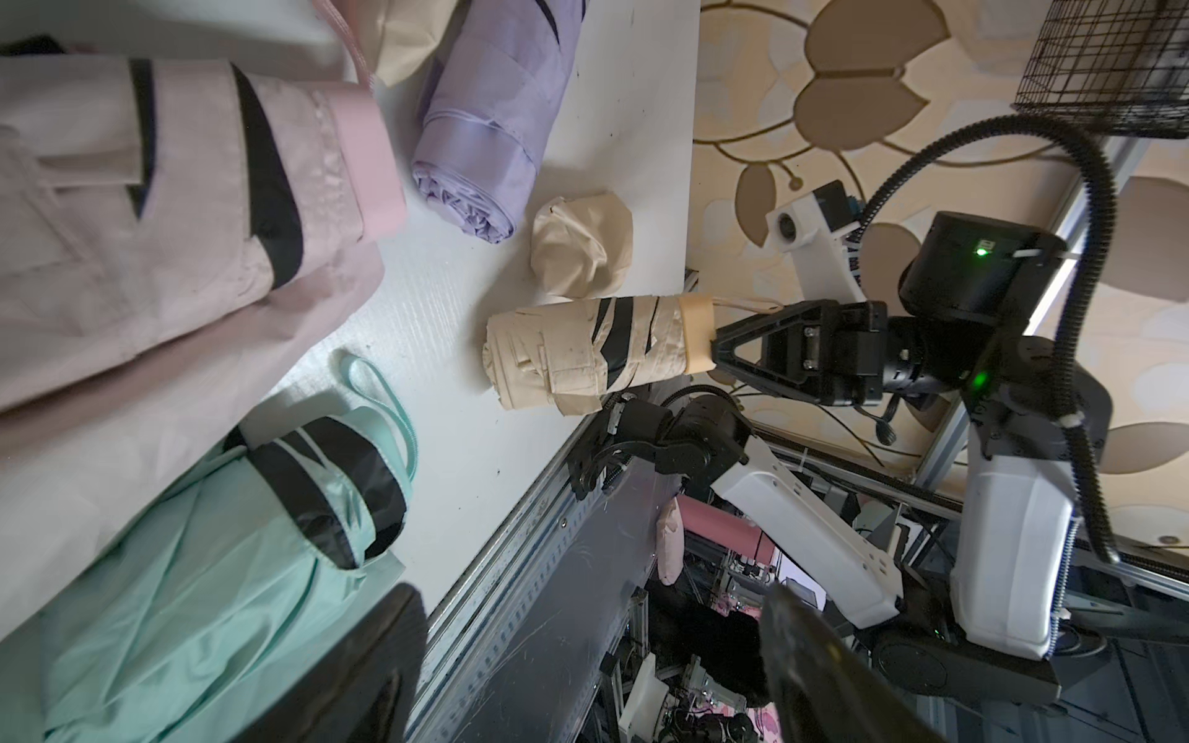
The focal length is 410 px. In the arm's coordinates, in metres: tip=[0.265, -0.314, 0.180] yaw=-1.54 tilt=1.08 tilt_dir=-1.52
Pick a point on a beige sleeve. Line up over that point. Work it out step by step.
Beige sleeve: pixel (579, 251)
Going straight down, the gripper lands at: (232, 418)
Error right in the picture ≈ 0.201 m
Error up in the picture ≈ 0.030 m
Picture right, in the arm's axes = (cos(yaw), sin(yaw)) = (cos(-1.54), sin(-1.54)) = (0.031, -1.000)
Picture up, in the arm's axes = (-sin(yaw), cos(yaw)) = (1.000, 0.031)
Move = error right × picture right + error up × picture up = 0.201 × (0.031, -1.000) + 0.030 × (1.000, 0.031) = (0.036, -0.200) m
Goal = tip + move = (0.265, -0.314) + (0.036, -0.200) = (0.301, -0.514) m
Distance to move = √(0.036² + (-0.200)²) = 0.203 m
Lined up already (within 0.02 m)? 0.203 ≥ 0.02, so no
